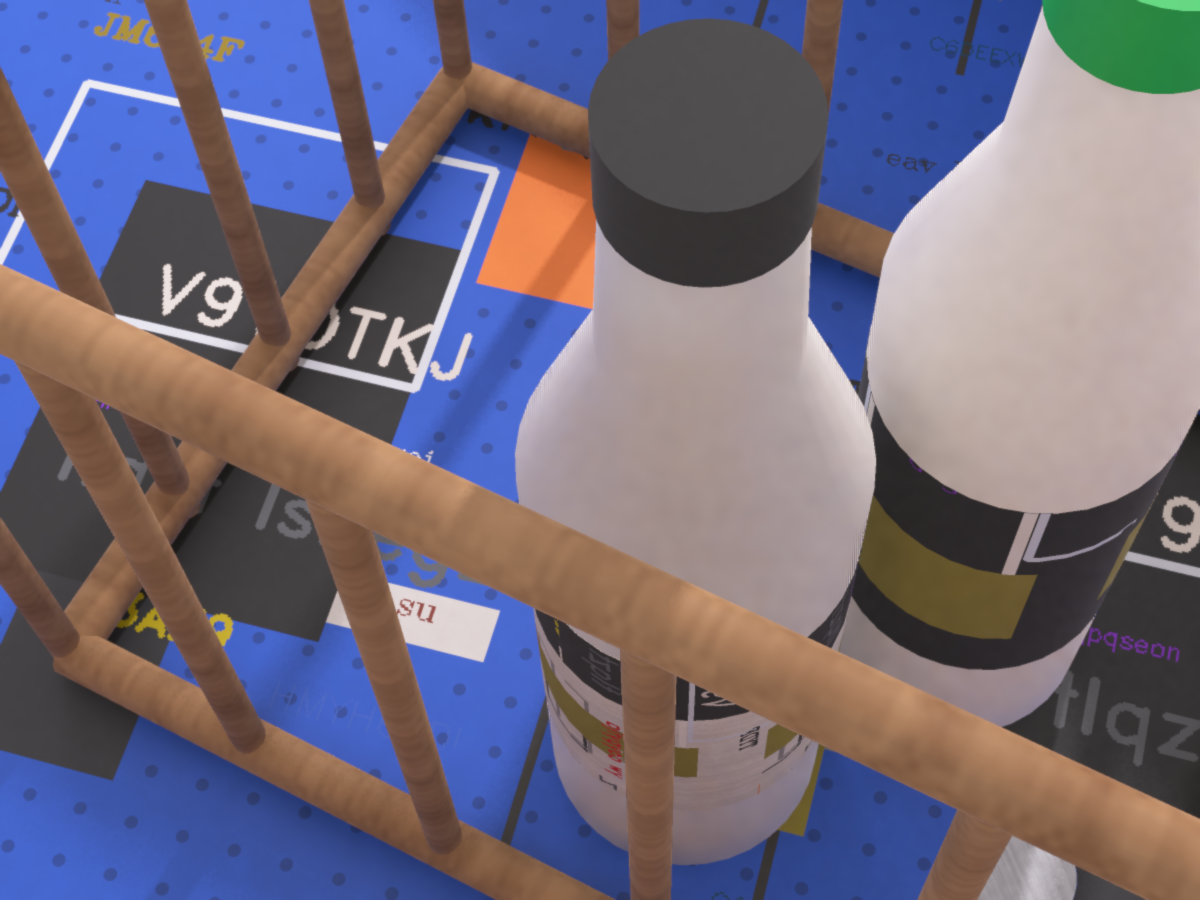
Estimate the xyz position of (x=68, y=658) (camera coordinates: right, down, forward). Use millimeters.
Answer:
(-121, 47, 450)

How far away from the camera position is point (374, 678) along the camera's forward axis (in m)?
0.336

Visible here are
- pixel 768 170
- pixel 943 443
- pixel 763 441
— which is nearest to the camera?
pixel 768 170

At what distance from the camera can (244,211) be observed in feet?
1.437

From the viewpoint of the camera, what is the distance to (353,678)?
18.11 inches

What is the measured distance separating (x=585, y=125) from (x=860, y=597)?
0.163 meters

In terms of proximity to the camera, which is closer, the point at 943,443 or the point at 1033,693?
the point at 943,443

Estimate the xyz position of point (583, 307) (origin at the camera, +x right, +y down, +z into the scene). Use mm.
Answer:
(-4, -36, 505)

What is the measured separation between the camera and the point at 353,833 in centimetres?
44.3

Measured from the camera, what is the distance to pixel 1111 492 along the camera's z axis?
34.5 cm

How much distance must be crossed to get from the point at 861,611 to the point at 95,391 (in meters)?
0.197

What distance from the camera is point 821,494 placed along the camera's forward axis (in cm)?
30.8

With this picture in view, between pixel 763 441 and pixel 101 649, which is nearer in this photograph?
pixel 763 441

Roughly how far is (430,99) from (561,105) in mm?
35

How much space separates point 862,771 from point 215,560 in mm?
161

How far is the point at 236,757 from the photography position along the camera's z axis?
440 millimetres

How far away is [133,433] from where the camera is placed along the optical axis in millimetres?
442
